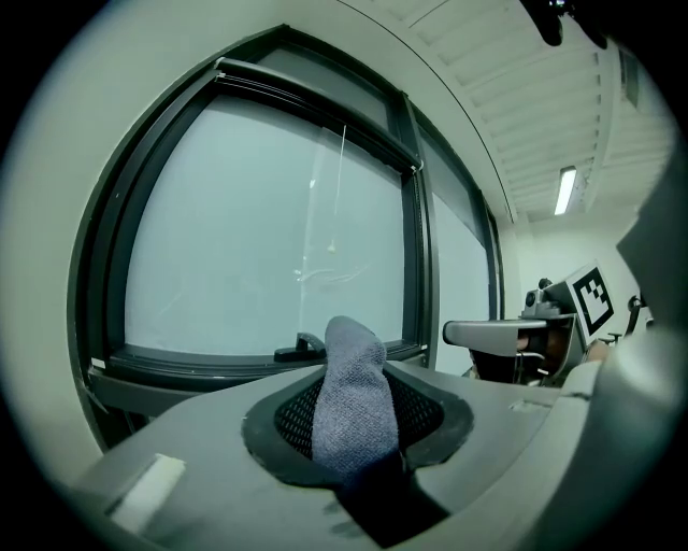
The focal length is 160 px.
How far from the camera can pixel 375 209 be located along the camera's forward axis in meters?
0.538

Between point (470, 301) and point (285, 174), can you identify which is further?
point (470, 301)

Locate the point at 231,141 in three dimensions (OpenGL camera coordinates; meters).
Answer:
(-0.286, 0.338, -0.286)

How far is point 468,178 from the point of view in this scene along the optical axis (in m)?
1.478

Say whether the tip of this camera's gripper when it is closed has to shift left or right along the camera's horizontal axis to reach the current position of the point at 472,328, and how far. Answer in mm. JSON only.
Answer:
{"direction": "right", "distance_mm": 116}

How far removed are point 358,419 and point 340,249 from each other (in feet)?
1.327

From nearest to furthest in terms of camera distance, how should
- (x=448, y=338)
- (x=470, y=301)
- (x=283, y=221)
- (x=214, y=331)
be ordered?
(x=448, y=338), (x=214, y=331), (x=283, y=221), (x=470, y=301)

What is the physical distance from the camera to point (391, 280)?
1.803ft

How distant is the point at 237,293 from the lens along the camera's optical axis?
0.966 ft

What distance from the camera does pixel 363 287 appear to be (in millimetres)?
478

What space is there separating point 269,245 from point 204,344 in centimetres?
24.8

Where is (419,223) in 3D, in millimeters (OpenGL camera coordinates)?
(279, 200, -567)

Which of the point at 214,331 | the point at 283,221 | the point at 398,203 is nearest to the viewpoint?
the point at 214,331

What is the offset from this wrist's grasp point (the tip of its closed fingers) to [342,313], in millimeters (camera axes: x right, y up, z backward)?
(-17, -48, -319)

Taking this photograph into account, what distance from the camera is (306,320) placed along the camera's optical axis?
0.374 metres

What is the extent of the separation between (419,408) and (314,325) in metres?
0.345

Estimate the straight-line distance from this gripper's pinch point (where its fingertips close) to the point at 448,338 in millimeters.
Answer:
113

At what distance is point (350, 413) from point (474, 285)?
4.987 feet

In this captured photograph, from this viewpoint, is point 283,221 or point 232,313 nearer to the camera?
point 232,313

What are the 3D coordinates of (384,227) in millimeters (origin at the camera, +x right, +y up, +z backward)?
(136, 172, -552)

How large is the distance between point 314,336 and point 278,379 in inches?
10.90

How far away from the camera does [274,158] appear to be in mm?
351

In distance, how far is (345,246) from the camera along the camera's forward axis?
453 millimetres

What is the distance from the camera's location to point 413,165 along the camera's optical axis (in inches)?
22.88

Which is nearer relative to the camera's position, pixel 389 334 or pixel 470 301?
pixel 389 334

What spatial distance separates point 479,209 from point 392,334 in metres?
2.196

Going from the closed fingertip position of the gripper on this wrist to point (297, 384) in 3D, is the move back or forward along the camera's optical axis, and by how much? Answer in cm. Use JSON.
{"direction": "back", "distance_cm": 3.3}
